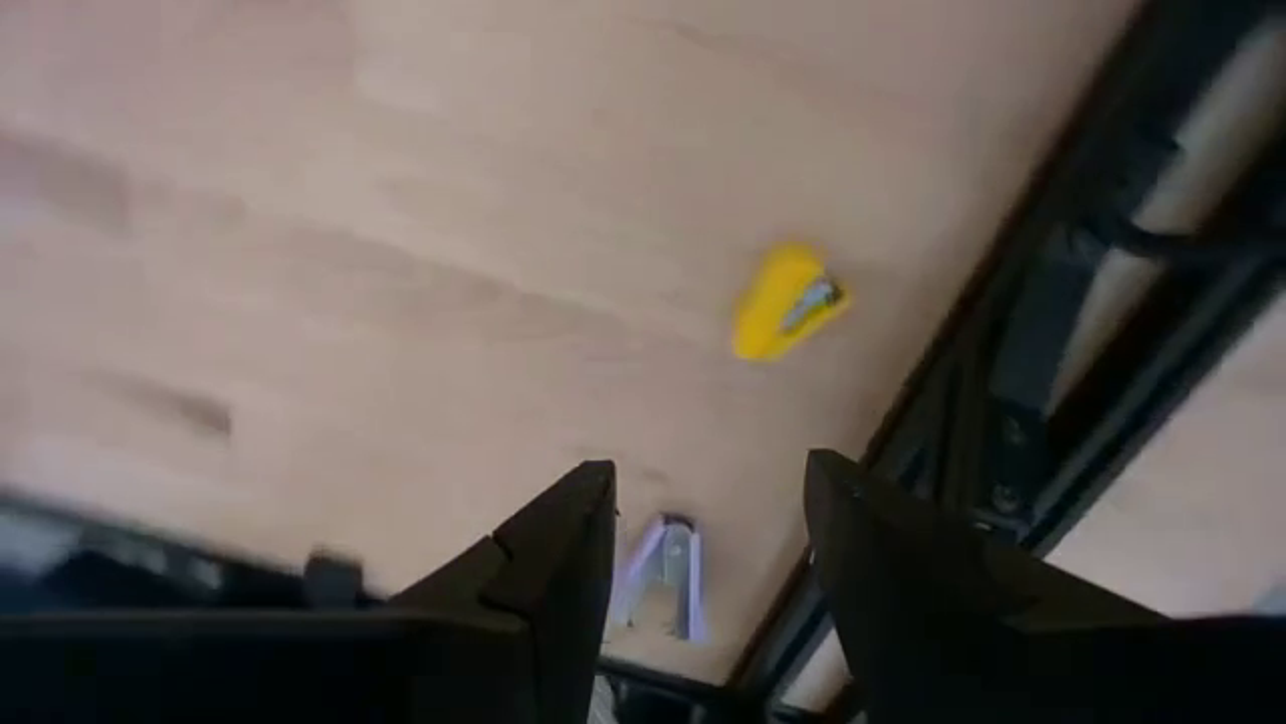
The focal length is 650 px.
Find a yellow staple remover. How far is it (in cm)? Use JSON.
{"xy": [790, 302], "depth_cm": 21.4}
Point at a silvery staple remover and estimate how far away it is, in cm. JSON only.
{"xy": [670, 574], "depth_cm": 29.5}
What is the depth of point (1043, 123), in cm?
18.1
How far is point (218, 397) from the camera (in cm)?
28.5
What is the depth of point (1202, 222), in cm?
18.2
